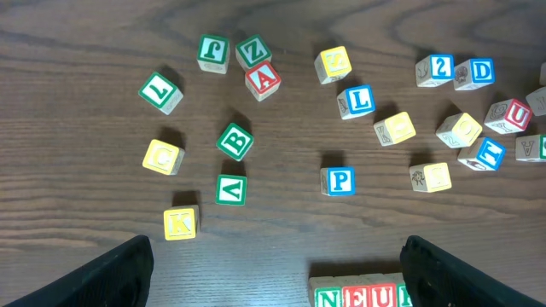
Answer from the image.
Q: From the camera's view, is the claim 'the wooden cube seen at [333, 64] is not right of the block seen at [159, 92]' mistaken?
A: Yes.
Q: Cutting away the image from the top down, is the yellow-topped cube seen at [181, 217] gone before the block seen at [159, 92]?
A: No.
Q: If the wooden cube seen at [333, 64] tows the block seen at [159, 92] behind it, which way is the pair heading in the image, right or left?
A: Right.
